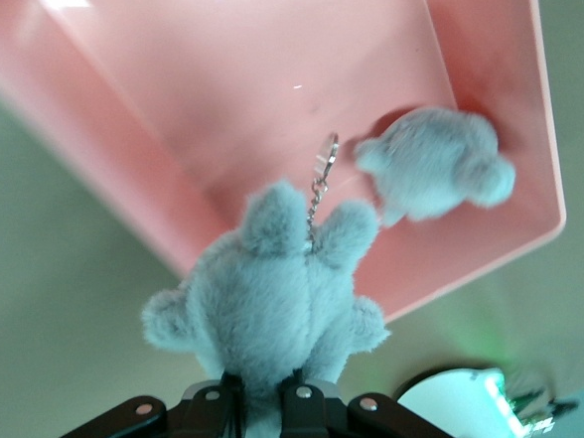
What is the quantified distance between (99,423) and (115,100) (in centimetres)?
22.0

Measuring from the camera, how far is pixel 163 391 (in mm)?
442

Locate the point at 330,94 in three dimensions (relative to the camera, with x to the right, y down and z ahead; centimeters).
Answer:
(2.9, -9.4, 29.3)

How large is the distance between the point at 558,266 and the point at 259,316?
0.462 meters

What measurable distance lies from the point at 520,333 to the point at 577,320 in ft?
0.275

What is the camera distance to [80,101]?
0.225m

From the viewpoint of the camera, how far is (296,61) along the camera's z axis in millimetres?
275

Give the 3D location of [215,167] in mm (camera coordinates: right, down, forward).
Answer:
(-62, -41, 309)

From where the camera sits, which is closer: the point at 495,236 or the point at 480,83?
the point at 480,83

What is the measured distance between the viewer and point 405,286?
30.7cm

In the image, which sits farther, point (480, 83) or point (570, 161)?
point (570, 161)

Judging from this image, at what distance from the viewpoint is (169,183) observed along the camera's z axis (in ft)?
0.919

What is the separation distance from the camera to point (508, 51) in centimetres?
22.3

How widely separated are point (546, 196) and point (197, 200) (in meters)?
0.261

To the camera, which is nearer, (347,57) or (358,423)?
(358,423)

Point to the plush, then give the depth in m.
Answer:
(270,300), 0.123 m

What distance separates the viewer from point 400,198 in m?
0.289

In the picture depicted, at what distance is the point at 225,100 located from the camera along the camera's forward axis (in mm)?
282
